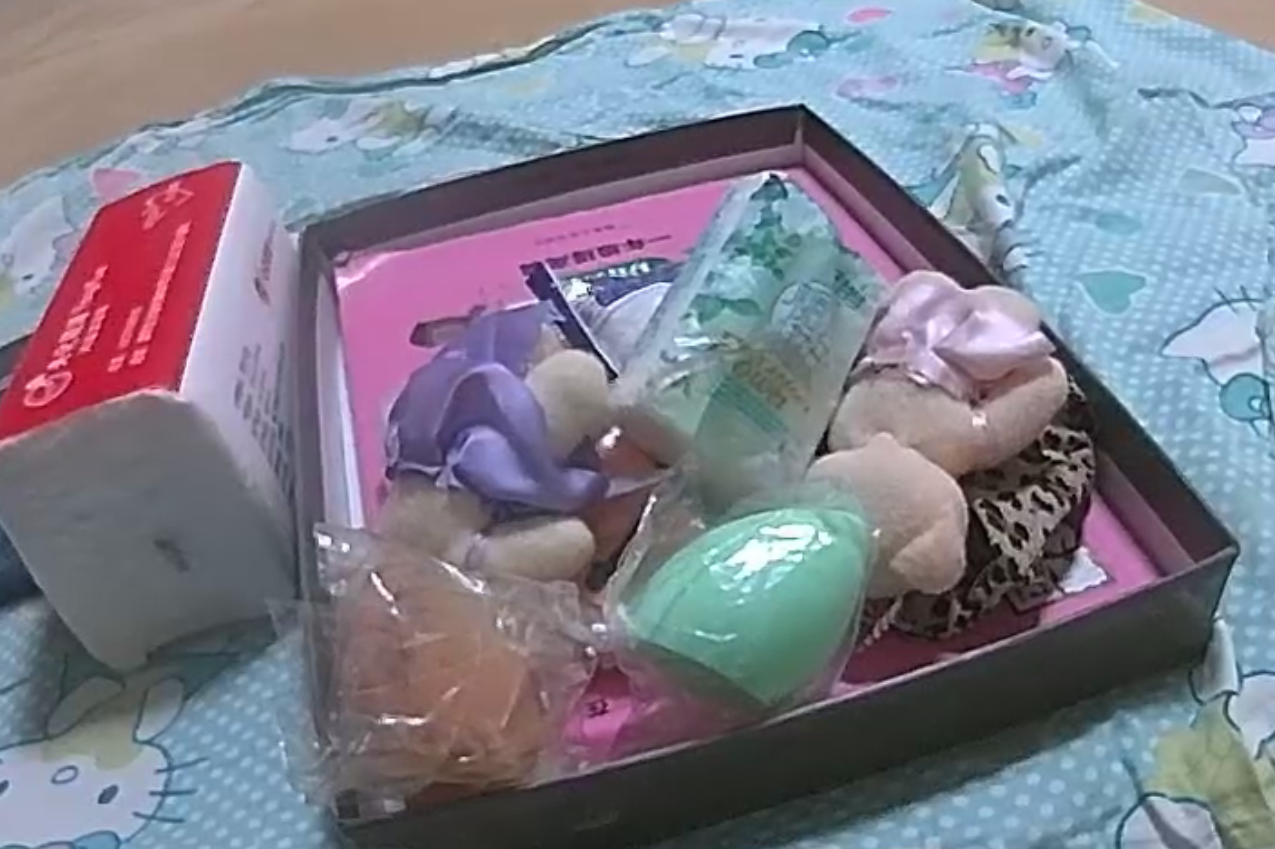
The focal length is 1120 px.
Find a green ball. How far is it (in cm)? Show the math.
Pixel: (739, 612)
Edges: (685, 683), (848, 509)
Size in pixels = sqrt((848 - 685)^2 + (683 - 509)^2) = 238 px
Actual size ≈ 5.2 cm
Distance = focal length * actual size / size in pixels = 1120 * 5.2 / 238 = 24.5 cm
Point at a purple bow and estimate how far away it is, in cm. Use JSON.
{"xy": [468, 426], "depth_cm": 26.6}
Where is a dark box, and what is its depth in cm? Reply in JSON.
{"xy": [509, 833], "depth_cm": 24.2}
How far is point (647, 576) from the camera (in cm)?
24.6
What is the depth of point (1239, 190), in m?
0.40
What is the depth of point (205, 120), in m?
0.67
